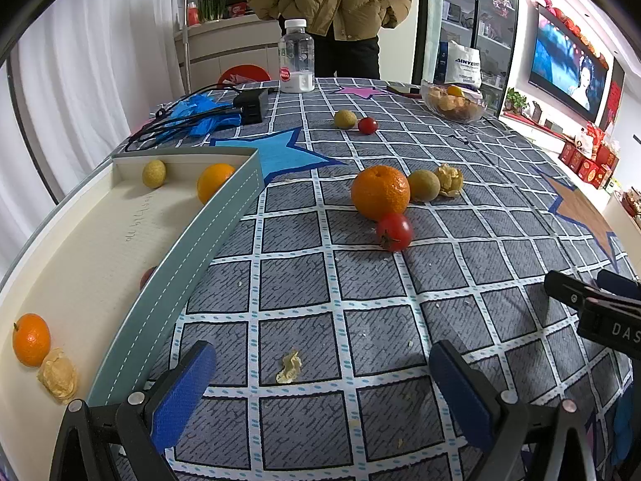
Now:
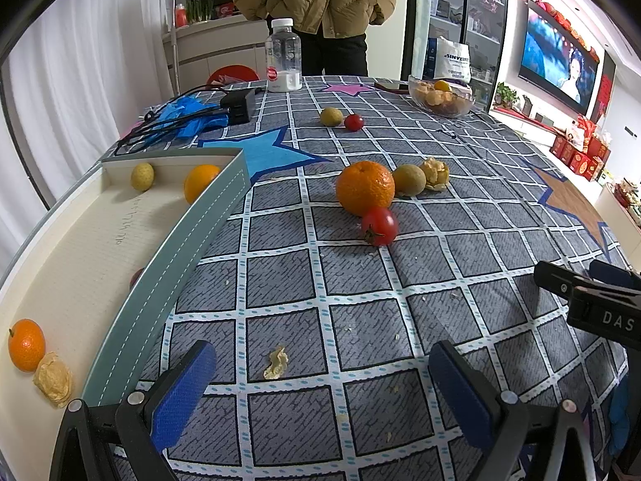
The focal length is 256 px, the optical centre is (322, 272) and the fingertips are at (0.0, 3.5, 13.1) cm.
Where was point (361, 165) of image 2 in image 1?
[377, 169]
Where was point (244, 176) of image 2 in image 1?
[258, 177]
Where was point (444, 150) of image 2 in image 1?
[457, 156]
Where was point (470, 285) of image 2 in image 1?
[482, 292]
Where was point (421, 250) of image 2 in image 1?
[435, 256]
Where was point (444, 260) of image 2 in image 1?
[457, 267]
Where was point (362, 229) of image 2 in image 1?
[377, 234]
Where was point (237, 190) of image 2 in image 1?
[251, 190]
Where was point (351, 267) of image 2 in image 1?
[366, 272]
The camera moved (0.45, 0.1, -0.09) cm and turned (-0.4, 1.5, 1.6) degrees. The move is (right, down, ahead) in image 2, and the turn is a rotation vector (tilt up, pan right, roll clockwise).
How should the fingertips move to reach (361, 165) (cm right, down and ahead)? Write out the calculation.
Match in image 1: (377, 169)
Lens distortion: small
With the camera's turn undone = (377, 169) rotated by (0.4, -1.5, -1.6) degrees = (367, 166)
Disparity in x = 367 - 361 = 6 px, too small to triangulate
Estimated depth ≈ 15.6 cm
Right of the camera ≈ 2.6 cm
Down from the camera ≈ -7.0 cm
From the fingertips = (right, down, depth) - fingertips = (2.6, -7.0, 15.6) - (0.0, 3.5, 13.1) = (2.6, -10.5, 2.5) cm
Between the fingers? no
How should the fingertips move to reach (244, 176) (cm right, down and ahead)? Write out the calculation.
Match in image 1: (258, 177)
Lens distortion: small
With the camera's turn undone = (258, 177) rotated by (0.4, -1.5, -1.6) degrees = (248, 176)
Disparity in x = 248 - 244 = 4 px, too small to triangulate
Estimated depth ≈ 18.0 cm
Right of the camera ≈ -5.9 cm
Down from the camera ≈ -7.3 cm
From the fingertips = (right, down, depth) - fingertips = (-5.9, -7.3, 18.0) - (0.0, 3.5, 13.1) = (-5.9, -10.8, 4.9) cm
Between the fingers? no
